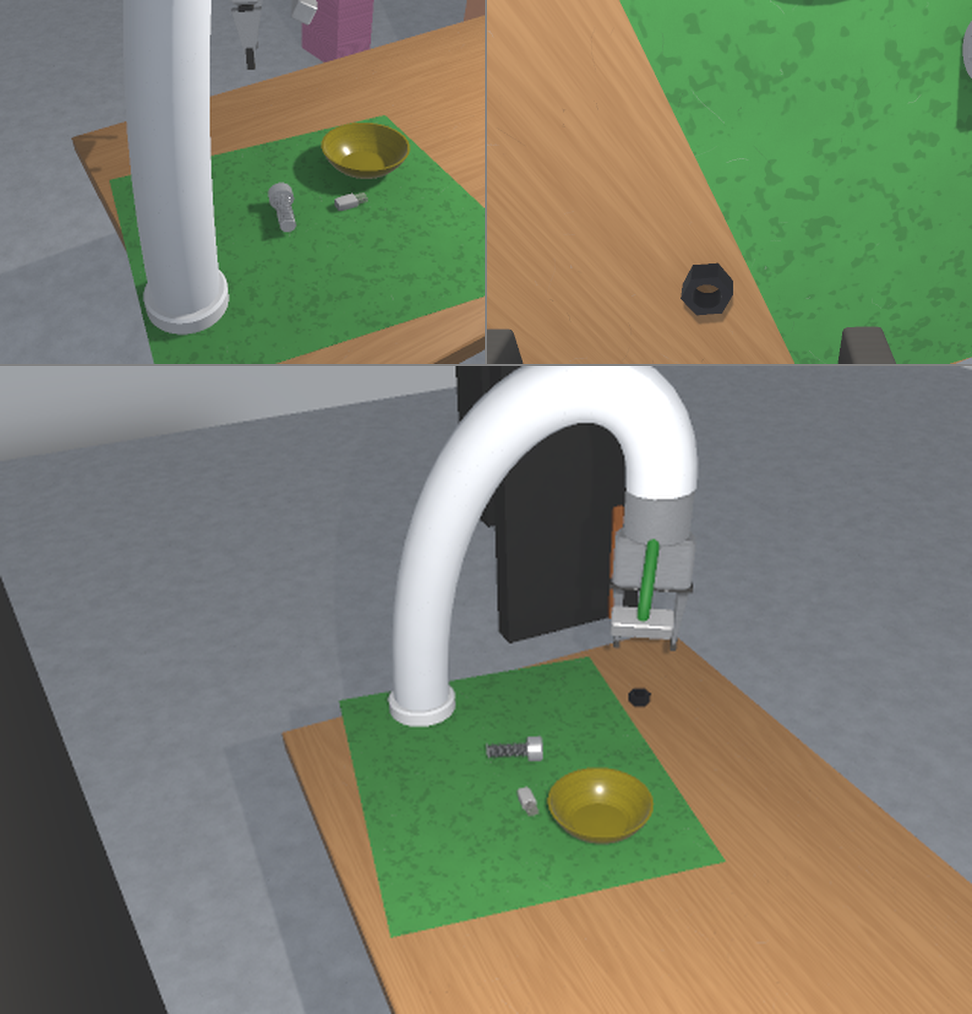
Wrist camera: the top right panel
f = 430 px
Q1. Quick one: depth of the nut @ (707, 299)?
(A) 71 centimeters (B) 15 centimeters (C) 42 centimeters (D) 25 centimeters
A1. D

